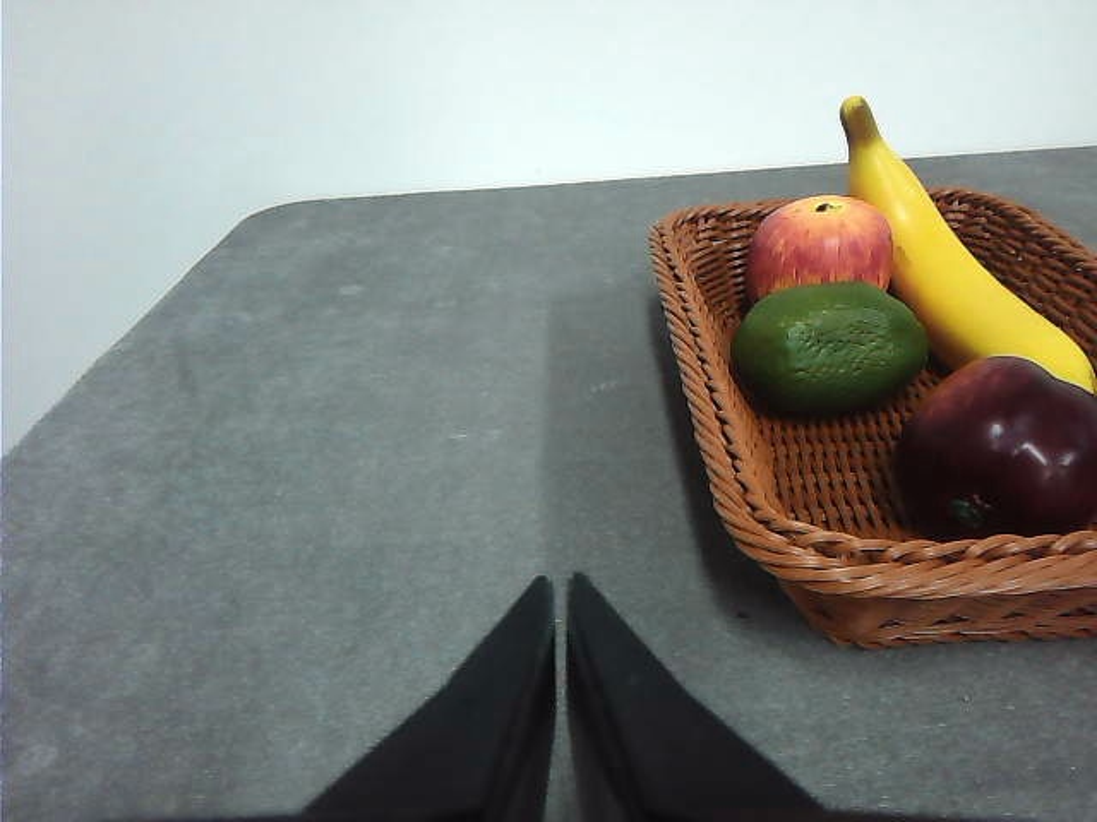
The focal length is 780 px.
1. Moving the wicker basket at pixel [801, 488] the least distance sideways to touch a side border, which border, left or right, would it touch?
right
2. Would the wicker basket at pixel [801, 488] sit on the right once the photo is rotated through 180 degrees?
no
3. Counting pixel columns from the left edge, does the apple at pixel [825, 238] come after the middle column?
yes
